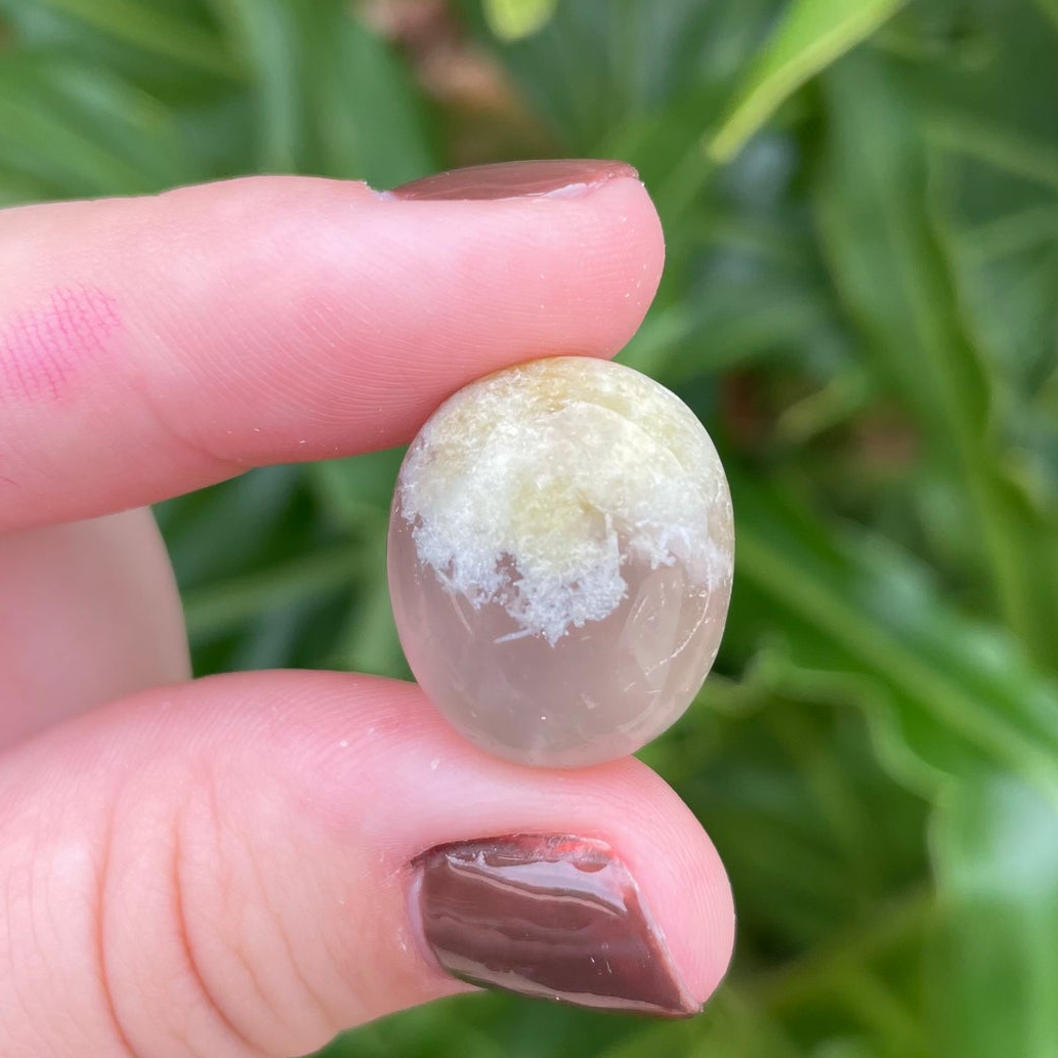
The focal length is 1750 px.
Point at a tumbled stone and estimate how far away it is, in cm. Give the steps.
Pixel: (562, 558)
Opposite edges: (554, 763), (569, 357)
Size in the image = sqrt((569 - 554)^2 + (763 - 357)^2) = 406 px
Actual size ≈ 2.1 cm
Distance = focal length * actual size / size in the image = 1750 * 2.1 / 406 = 9.1 cm
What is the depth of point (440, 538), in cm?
9.0
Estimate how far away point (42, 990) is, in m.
0.099
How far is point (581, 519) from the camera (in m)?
0.089
